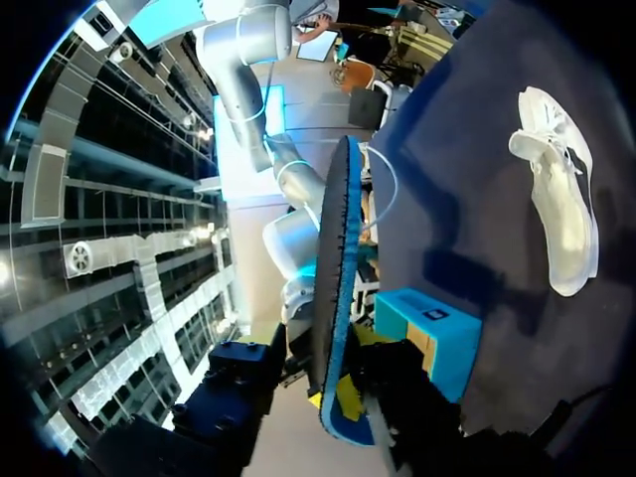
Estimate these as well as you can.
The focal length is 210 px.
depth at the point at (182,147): 16.0 ft
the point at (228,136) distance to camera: 5.2 ft
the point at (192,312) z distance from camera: 15.3 ft
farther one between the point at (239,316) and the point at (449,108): the point at (239,316)
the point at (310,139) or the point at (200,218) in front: the point at (310,139)
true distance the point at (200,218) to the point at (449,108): 23.5 ft
